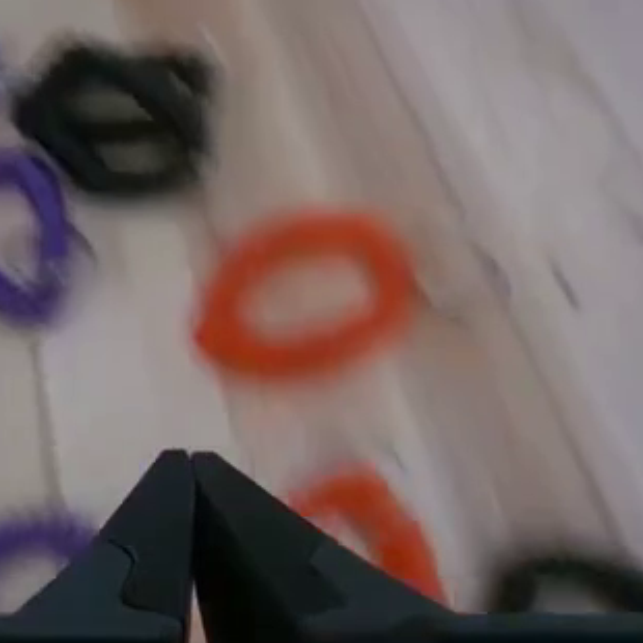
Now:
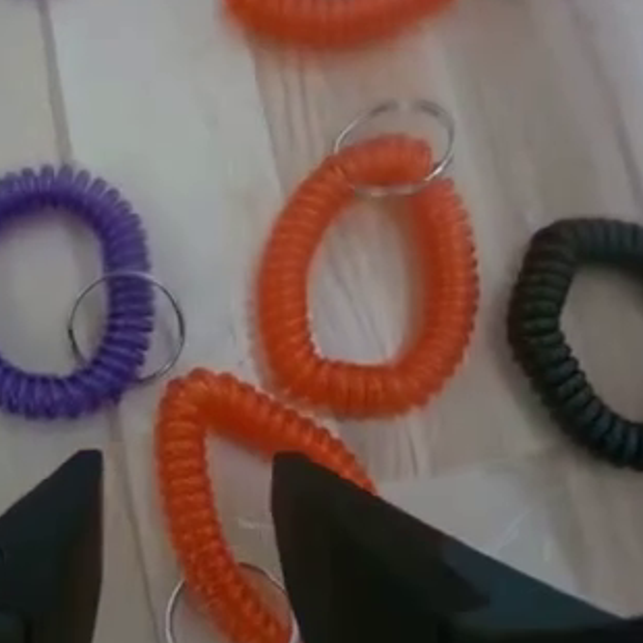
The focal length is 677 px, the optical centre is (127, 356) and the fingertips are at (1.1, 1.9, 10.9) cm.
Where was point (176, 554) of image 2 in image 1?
out of view
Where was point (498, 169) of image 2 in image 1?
[457, 482]
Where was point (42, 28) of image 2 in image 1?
[33, 364]
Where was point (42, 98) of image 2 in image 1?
[30, 433]
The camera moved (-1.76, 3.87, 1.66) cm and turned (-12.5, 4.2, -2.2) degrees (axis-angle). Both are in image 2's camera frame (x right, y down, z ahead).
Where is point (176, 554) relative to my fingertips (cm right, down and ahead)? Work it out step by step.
Match in image 1: out of view, so can't triangulate
Depth: about 13.1 cm
Right of the camera = (x - centre x) * depth / focal length = (176 - 127) * 13.1 / 677 = 0.9 cm
Down from the camera = (y - centre y) * depth / focal length = (554 - 356) * 13.1 / 677 = 3.8 cm
From the fingertips = (right, down, depth) - fingertips = (0.9, 3.8, 13.1) - (1.1, 1.9, 10.9) = (-0.2, 1.9, 2.2) cm
Between the fingers? no
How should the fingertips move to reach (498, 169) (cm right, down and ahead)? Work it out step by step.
Match in image 1: (457, 482)
Lens distortion: small
Without the rotation = (457, 482) rotated by (12.5, -4.2, 2.2) degrees = (390, 342)
Disparity in y = 342 - 169 = 173 px
Pixels from centre = 342 - 356 = -14 px
Depth = (focal length * move down - pixels from centre * move ahead) / disparity = (677 * 3.87 - (-14) * 1.66) / 173 = (2619.99 - (-23.24)) / 173 = 2643.23 / 173 = 15.3 cm
Right of the camera = (x - centre x) * depth / focal length = (498 - 127) * 15.3 / 677 = 8.4 cm
Down from the camera = (y - centre y) * depth / focal length = (169 - 356) * 15.3 / 677 = -4.2 cm
From the fingertips = (right, down, depth) - fingertips = (8.4, -4.2, 15.3) - (1.1, 1.9, 10.9) = (7.3, -6.1, 4.4) cm
Between the fingers? no
